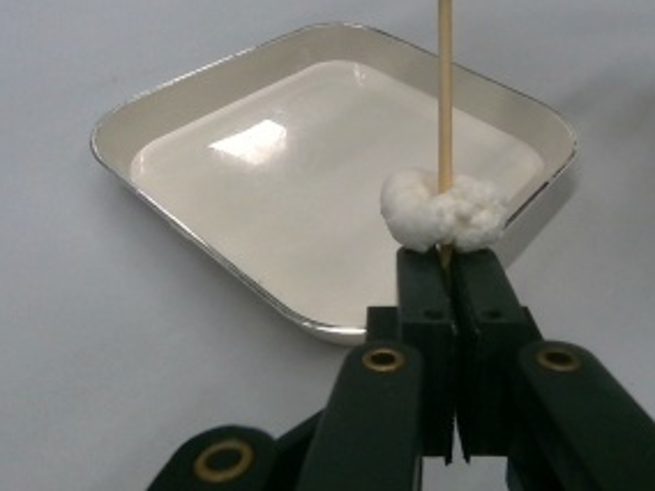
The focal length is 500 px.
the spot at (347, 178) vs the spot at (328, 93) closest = the spot at (347, 178)
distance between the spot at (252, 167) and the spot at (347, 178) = 39 millimeters
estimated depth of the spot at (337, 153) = 215 millimeters
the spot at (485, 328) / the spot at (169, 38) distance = 273 millimeters
